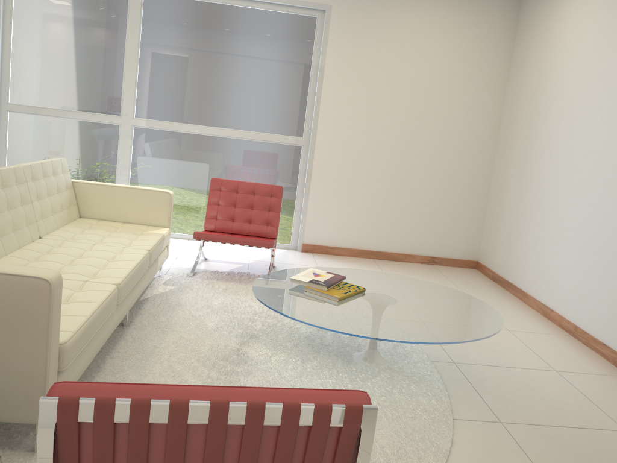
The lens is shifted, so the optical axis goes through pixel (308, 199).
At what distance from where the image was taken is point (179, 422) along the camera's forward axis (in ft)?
3.62

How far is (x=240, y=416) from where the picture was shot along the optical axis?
113 centimetres

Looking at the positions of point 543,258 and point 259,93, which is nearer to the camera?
point 543,258

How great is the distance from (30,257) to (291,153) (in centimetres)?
325

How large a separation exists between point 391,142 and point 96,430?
5168mm

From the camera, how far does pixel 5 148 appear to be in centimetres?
569

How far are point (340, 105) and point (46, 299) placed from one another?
4.32 m

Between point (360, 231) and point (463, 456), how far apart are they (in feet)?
12.2

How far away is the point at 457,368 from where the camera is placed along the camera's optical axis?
3.38 meters

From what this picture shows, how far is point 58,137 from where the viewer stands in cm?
572

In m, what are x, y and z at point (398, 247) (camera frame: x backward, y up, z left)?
(-6.12, -0.54, -1.03)

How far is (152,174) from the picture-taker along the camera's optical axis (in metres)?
5.85

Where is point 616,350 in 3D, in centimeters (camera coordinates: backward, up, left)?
(-376, -106, -217)

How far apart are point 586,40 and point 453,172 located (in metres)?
1.98

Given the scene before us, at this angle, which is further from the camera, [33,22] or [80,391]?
[33,22]

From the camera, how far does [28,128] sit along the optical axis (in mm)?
5683

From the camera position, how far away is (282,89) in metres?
5.83

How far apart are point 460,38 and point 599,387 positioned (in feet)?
12.6

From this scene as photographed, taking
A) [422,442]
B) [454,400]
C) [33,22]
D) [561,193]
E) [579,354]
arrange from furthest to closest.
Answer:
[33,22] → [561,193] → [579,354] → [454,400] → [422,442]

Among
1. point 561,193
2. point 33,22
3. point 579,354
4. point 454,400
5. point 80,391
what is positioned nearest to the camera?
point 80,391

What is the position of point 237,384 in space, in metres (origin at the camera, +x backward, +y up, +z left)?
(-2.83, -0.98, 0.38)

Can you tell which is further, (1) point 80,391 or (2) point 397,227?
(2) point 397,227

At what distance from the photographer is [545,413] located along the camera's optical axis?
116 inches
